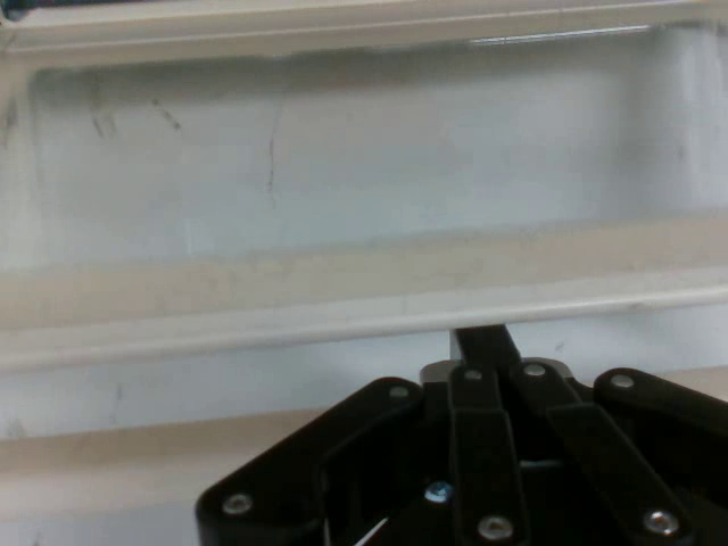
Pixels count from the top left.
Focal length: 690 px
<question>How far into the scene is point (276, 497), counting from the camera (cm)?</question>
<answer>approx. 10.9 cm</answer>
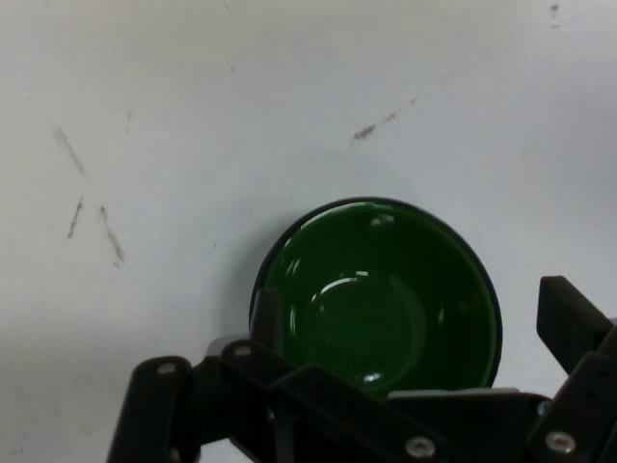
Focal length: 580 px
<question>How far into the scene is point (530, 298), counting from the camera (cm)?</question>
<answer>approx. 34.8 cm</answer>
